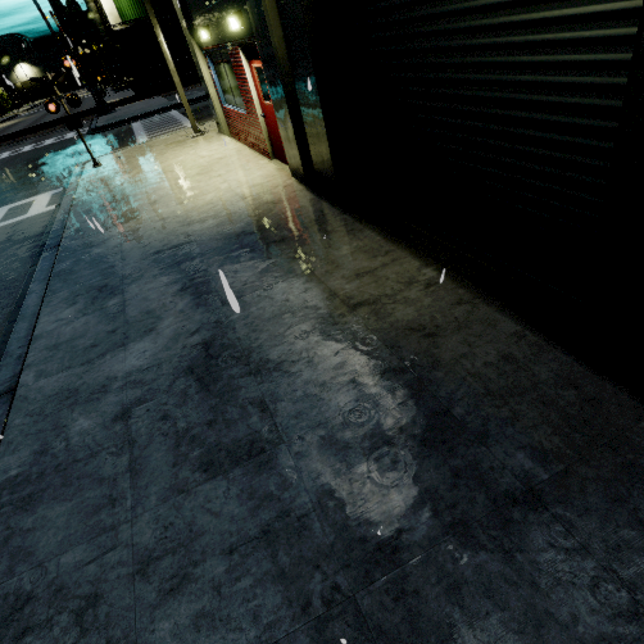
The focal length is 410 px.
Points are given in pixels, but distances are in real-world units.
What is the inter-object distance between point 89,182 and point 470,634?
15.0m

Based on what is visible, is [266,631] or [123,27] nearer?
[266,631]

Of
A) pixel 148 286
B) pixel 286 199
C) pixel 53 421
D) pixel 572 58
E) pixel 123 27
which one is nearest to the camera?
pixel 572 58

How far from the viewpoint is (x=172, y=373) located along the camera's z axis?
434 cm

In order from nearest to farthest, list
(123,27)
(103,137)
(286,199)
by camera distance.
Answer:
(286,199) → (103,137) → (123,27)

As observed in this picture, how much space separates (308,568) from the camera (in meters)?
2.45

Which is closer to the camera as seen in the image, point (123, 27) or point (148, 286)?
point (148, 286)

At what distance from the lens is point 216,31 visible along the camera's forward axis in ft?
35.3

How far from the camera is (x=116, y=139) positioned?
72.2 ft

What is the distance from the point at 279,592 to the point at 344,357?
6.77ft

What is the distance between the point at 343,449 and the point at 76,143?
2806cm

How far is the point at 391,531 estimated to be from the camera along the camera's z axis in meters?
2.51

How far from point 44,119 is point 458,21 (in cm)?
5855

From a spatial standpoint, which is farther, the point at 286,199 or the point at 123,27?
the point at 123,27

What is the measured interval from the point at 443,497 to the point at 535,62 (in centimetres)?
341

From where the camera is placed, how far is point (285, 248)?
6.19m

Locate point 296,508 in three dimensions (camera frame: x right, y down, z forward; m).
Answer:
(-0.17, 1.30, 2.78)

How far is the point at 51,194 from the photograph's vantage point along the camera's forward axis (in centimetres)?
1445

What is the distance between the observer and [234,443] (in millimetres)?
3385

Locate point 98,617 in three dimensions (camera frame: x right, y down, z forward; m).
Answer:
(-1.39, 1.85, 2.50)

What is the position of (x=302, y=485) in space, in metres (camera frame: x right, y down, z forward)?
(-0.14, 1.19, 2.92)

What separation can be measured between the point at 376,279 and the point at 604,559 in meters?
3.44

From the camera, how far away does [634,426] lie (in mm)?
2704
